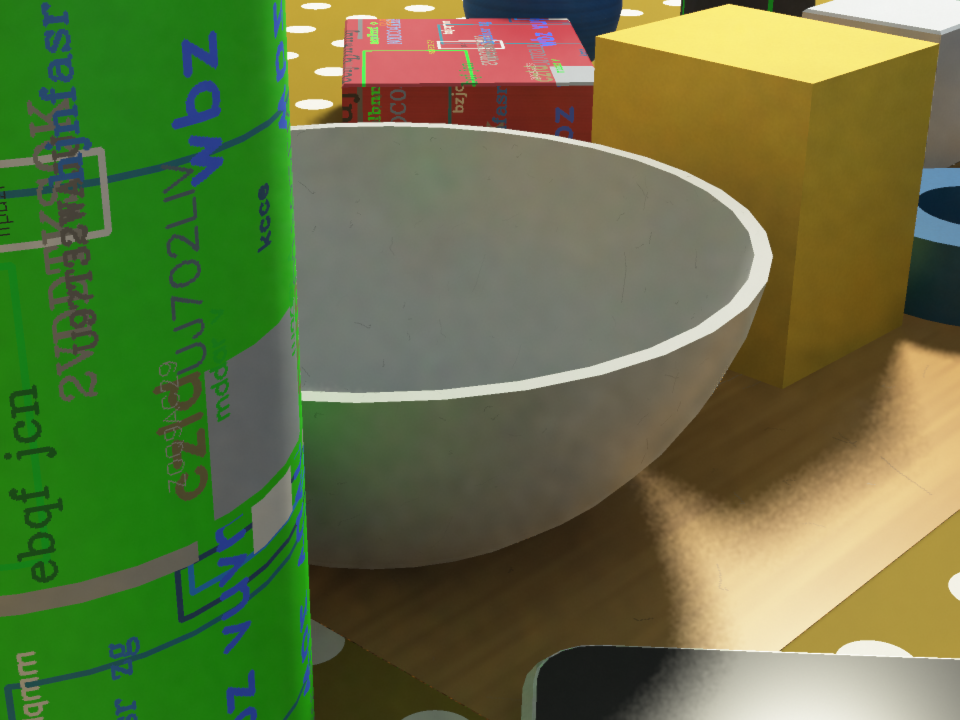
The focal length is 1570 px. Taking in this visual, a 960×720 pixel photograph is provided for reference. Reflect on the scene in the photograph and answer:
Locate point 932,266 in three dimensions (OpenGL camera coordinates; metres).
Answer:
(0.103, 0.021, -0.356)

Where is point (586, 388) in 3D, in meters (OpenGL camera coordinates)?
(0.015, -0.004, -0.217)

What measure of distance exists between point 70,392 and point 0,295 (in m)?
0.012

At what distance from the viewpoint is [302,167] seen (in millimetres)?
326

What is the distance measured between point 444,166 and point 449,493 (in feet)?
0.397

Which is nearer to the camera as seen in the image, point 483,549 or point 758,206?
point 483,549

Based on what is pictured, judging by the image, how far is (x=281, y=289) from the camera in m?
0.165

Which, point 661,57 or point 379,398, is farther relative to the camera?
point 661,57

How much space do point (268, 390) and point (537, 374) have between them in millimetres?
150

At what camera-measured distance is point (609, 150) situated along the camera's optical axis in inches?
12.33

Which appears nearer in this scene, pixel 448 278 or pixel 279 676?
pixel 279 676

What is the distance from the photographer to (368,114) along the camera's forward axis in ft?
1.457

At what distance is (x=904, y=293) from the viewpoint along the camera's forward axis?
0.354 meters

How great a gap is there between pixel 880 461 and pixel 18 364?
0.647 feet

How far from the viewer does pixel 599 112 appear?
1.115 feet

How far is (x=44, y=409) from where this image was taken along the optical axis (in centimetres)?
14.4

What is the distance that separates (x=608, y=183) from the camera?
312 millimetres
